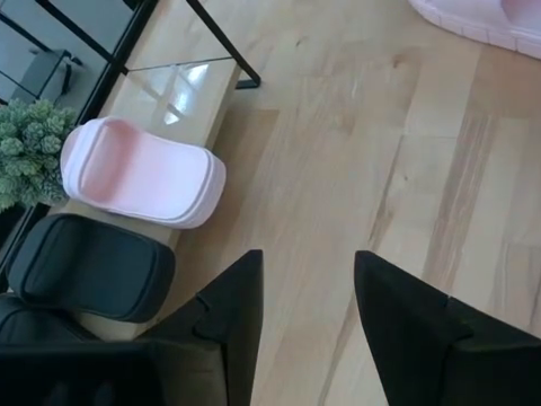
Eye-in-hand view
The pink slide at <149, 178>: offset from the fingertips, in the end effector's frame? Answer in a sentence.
Move the gripper 13.6 cm left, 3.9 cm down and 24.3 cm forward.

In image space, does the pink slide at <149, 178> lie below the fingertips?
No.

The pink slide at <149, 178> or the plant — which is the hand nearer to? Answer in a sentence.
Pretty sure it's the pink slide.

